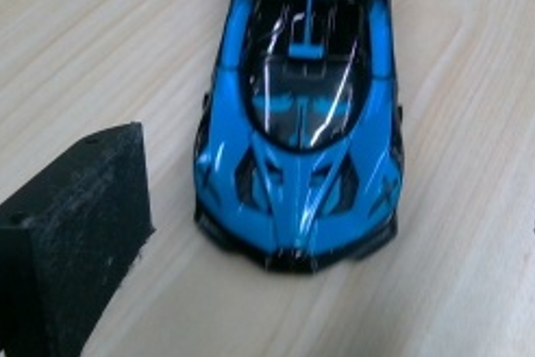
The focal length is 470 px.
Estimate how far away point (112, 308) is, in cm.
14.7
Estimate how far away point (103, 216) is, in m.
0.077
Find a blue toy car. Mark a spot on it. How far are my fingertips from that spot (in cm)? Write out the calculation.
Where the fingertips would meet: at (342, 146), depth ≈ 11.4 cm
Blue toy car: at (296, 151), depth ≈ 15.0 cm
Forward = object depth − fingertip depth = 15.0 − 11.4 = 3.6 cm
Right of the fingertips ≈ -1.1 cm
Down from the fingertips ≈ 0.4 cm
Total distance = √(forward² + right² + down²) = √(3.6² + (-1.1)² + 0.4²) = 3.8 cm
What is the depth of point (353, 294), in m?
0.150
